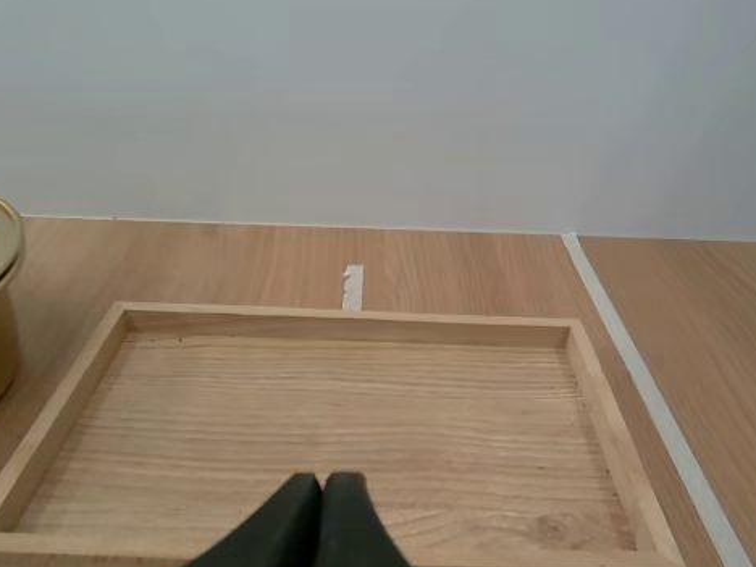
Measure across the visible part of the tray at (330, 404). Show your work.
True span ≈ 26.0 cm
Opposite edges: (18, 446), (641, 465)
Span in pixels = √((641 − 18)² + (465 − 446)²) = 623 px
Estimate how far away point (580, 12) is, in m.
0.396
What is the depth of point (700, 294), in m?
0.425
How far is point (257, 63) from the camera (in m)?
0.412
